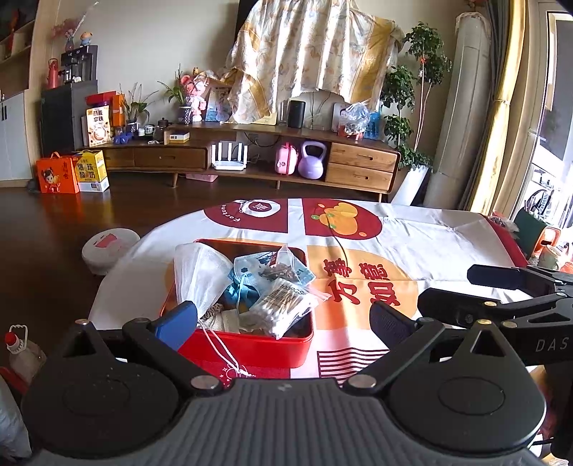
(1) How much distance separates the camera from the red tin at pixel x=251, y=348 in meters?
Solution: 0.281
(2) Give the pixel coordinates of a printed cloth.
Solution: x=412, y=244
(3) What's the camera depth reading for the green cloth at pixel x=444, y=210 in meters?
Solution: not in the image
